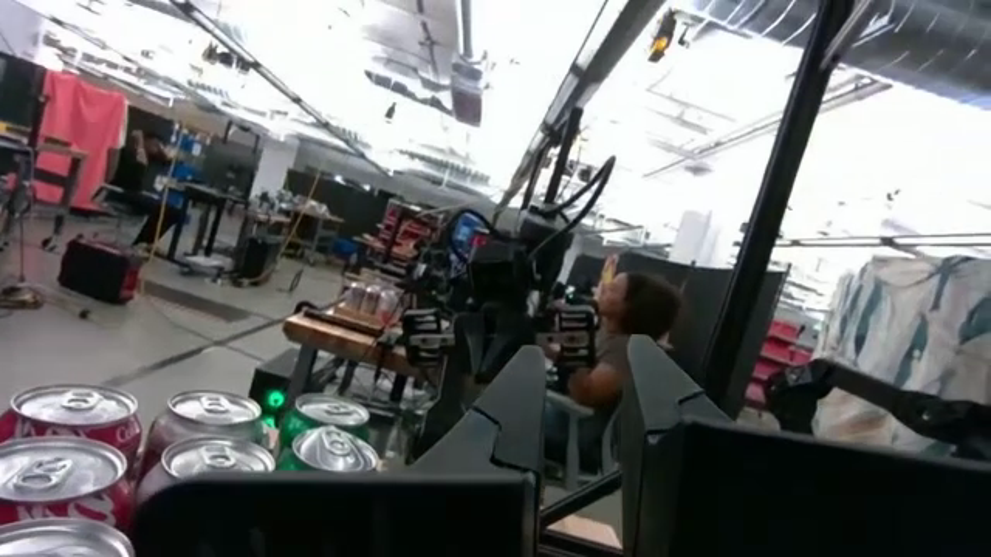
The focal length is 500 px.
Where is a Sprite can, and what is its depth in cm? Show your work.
Location: (318, 410)
Endpoints: (282, 423), (368, 413)
Size in pixels = sqrt((368 - 282)**2 + (423 - 413)**2) = 87 px
Physical size ~ 6.2 cm
Depth = focal length * physical size / size in pixels = 500 * 6.2 / 87 = 35.6 cm
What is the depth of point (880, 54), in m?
2.851
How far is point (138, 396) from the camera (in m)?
2.615
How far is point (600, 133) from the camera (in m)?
5.173
